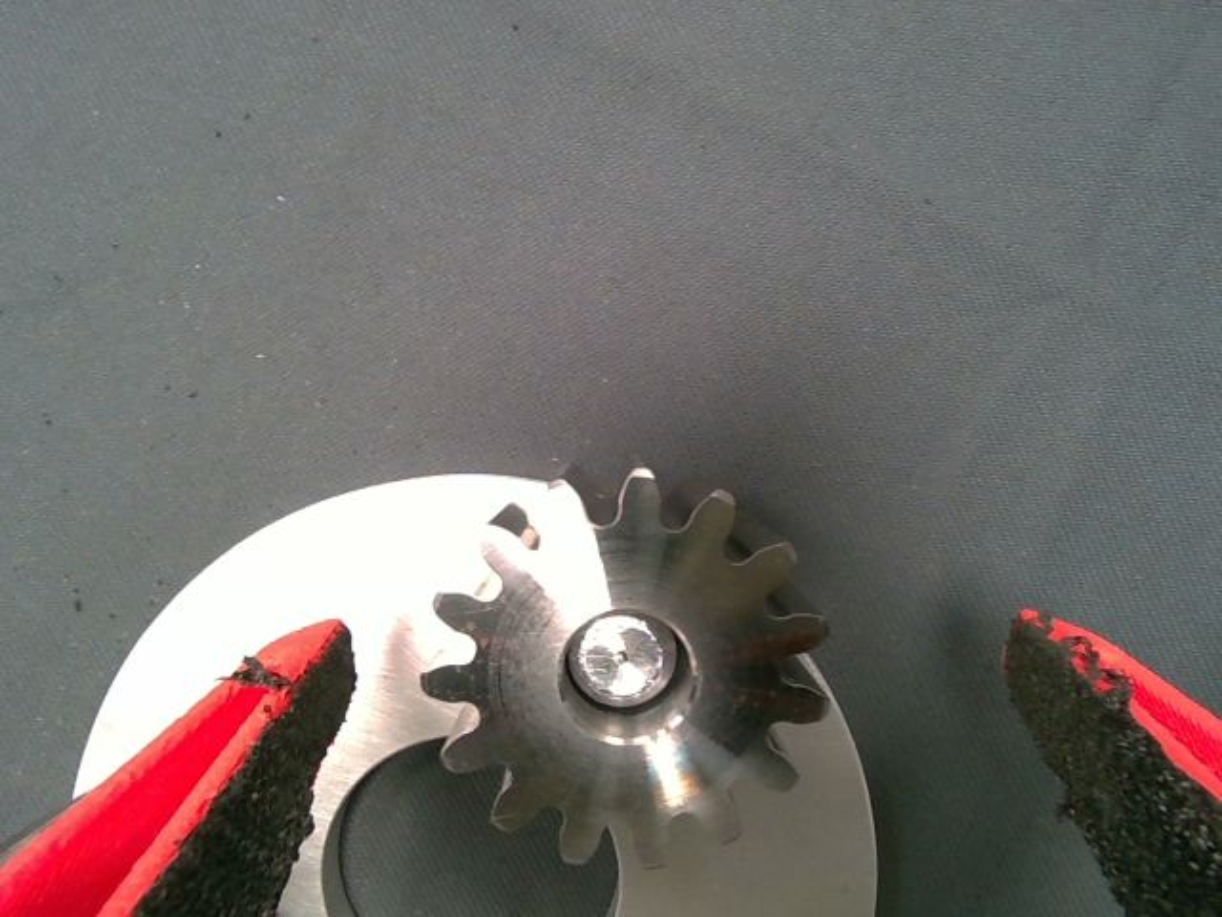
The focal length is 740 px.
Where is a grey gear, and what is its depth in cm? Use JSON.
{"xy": [629, 669], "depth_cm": 9.2}
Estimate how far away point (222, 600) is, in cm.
12.2
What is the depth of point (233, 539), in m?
0.127
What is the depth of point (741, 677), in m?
0.090
